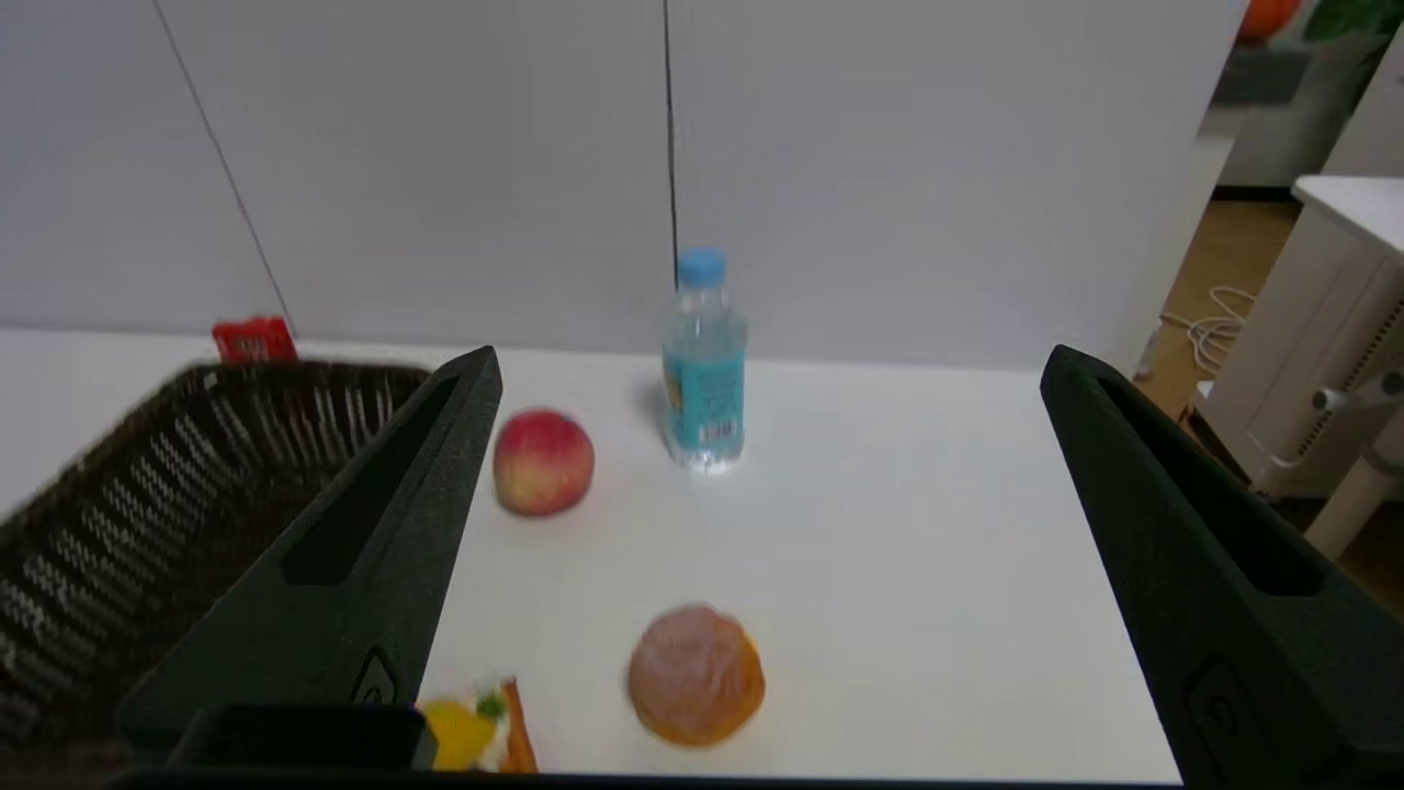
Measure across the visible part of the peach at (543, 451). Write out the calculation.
Real size ~ 7.7 cm
Edge pixels: (543, 409), (543, 515)
Size in pixels = 515 - 409 = 106 px
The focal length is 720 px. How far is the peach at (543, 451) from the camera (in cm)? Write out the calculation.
Depth = focal length * real size / size in pixels = 720 * 7.7 / 106 = 52.3 cm
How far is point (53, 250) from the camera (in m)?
0.705
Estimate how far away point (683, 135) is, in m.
0.582
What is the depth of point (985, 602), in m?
0.473
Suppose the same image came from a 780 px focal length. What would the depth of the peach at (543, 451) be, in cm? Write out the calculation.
Depth = focal length * real size / size in pixels = 780 * 7.7 / 106 = 56.7 cm
